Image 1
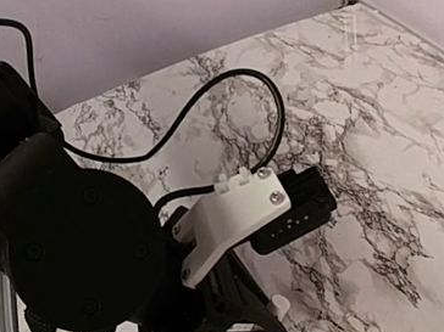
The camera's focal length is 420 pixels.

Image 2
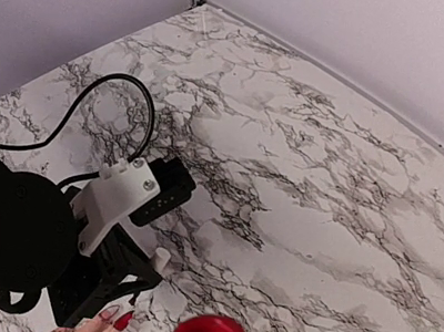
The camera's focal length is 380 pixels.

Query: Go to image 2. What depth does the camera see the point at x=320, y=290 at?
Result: About 39.7 cm.
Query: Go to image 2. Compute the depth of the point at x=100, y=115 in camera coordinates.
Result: About 60.1 cm.
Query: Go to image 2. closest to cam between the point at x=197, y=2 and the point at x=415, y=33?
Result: The point at x=415, y=33.
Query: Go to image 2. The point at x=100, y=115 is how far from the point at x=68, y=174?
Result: About 12.7 cm.
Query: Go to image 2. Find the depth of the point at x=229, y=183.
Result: About 50.0 cm.
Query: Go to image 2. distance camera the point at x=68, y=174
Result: About 51.9 cm.
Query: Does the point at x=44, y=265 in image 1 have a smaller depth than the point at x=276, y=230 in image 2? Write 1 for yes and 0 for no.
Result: 1
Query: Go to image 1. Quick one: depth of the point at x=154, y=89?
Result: About 67.9 cm.
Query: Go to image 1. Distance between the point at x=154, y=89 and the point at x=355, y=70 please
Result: About 32.1 cm.
